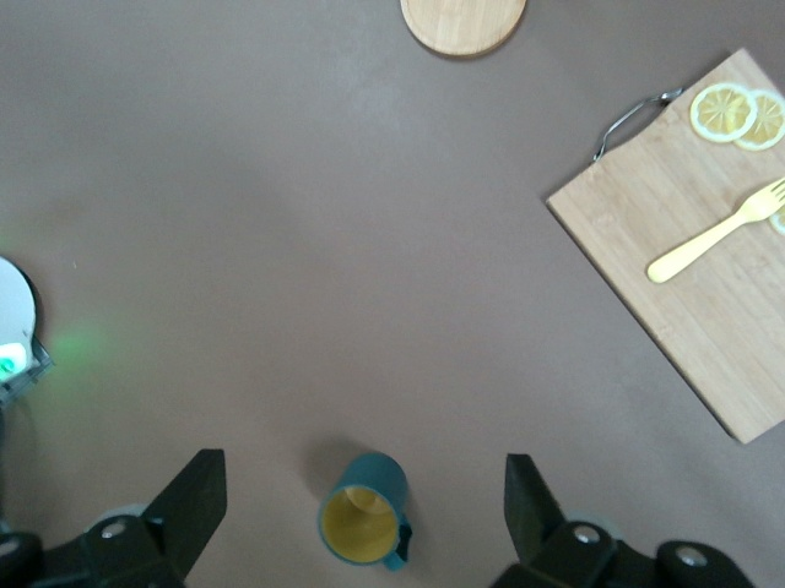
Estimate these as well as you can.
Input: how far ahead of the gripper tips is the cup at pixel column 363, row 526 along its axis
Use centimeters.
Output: Roughly 33.7cm
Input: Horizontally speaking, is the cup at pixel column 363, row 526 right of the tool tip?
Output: No
